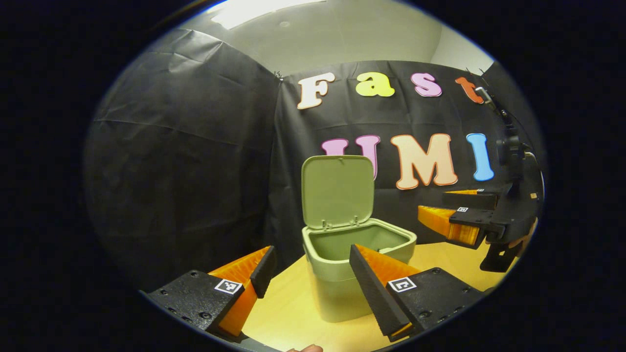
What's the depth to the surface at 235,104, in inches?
Roughly 23.8 inches.
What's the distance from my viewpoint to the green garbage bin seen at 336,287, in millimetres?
Roughly 211 millimetres.
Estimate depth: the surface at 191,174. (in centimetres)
Roughly 42.8 centimetres.
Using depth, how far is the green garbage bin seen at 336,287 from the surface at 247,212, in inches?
Roughly 25.2 inches.
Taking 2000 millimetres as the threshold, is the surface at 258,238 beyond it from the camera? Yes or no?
No.
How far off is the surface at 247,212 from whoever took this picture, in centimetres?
Roughly 72.8 centimetres.
